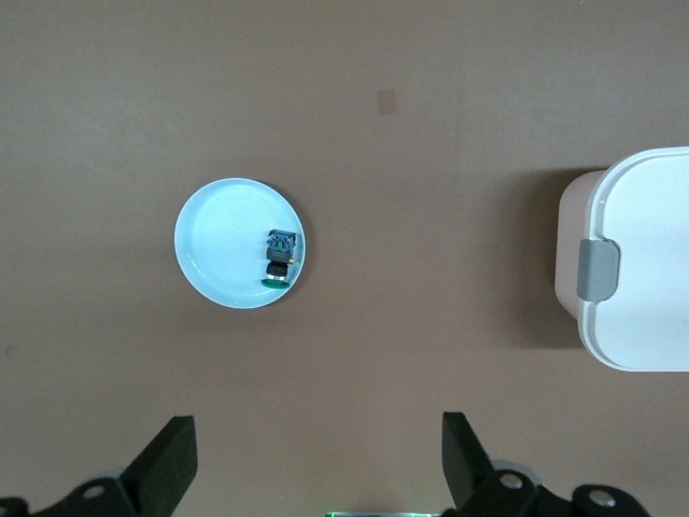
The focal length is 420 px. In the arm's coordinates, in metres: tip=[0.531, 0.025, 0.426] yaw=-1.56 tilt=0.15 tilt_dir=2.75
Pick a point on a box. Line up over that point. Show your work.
Box: at (635, 259)
Going straight down, the gripper lands at: (359, 236)
Error right in the image ~ 0.298 m
Error up in the image ~ -0.005 m
Image right, in the arm's axes = (cos(yaw), sin(yaw)) = (cos(-1.56), sin(-1.56)) = (0.011, -1.000)
Image up, in the arm's axes = (-sin(yaw), cos(yaw)) = (1.000, 0.011)
Move = error right * image right + error up * image up = 0.298 * (0.011, -1.000) + (-0.005) * (1.000, 0.011) = (-0.002, -0.298) m
Target = tip + move = (0.531, 0.025) + (-0.002, -0.298) = (0.529, -0.273) m
Length of the move = sqrt((-0.002)**2 + (-0.298)**2) = 0.298 m
Lined up before the move (within 0.02 m)? 0.298 >= 0.02, so no
